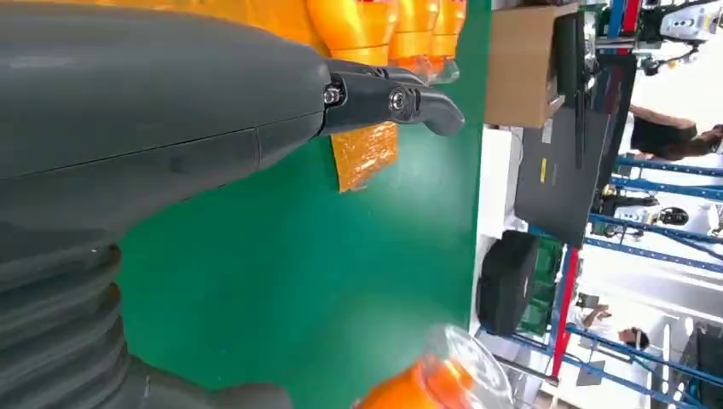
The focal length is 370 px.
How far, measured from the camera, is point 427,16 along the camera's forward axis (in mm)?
366

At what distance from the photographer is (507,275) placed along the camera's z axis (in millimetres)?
895

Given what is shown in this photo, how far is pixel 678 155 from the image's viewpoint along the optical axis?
8.127ft

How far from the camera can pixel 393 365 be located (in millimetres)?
623
